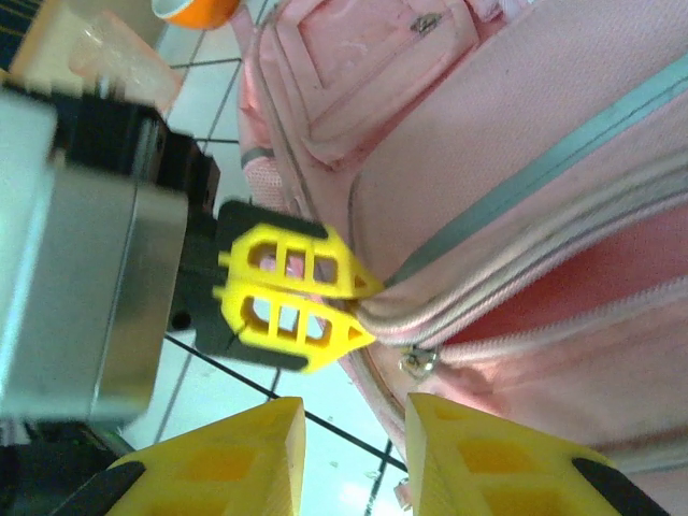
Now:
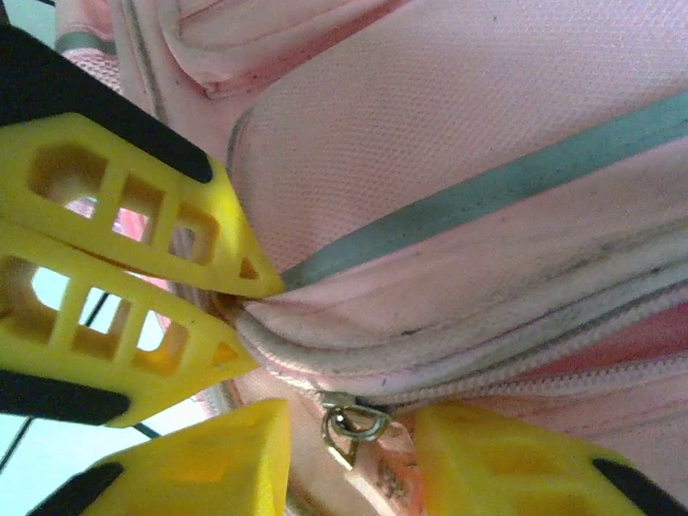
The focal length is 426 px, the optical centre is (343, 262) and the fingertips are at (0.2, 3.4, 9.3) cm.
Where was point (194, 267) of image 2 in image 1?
[328, 286]
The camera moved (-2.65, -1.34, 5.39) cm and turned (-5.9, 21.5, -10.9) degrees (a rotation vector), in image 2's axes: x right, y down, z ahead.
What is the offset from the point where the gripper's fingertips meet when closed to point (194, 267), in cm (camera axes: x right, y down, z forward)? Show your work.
In image 1: (328, 286)
Lens distortion: small
With the camera's turn undone = (328, 286) rotated by (5.9, -21.5, 10.9) degrees = (158, 222)
Parallax in y = 222 - 267 = -45 px
Pixels from centre = 222 - 262 = -40 px
Depth = (focal length * move down - pixels from centre * move ahead) / parallax = (426 * (-1.34) - (-40) * 5.39) / (-45) = (-570.84 - (-215.6)) / (-45) = -355.24 / (-45) = 7.9 cm
Right of the camera = (x - centre x) * depth / focal length = (194 - 343) * 7.9 / 426 = -2.8 cm
Down from the camera = (y - centre y) * depth / focal length = (267 - 262) * 7.9 / 426 = 0.1 cm
From the fingertips = (right, down, depth) - fingertips = (-2.8, 0.1, 7.9) - (0.2, 3.4, 9.3) = (-3.0, -3.3, -1.4) cm
Between the fingers? no
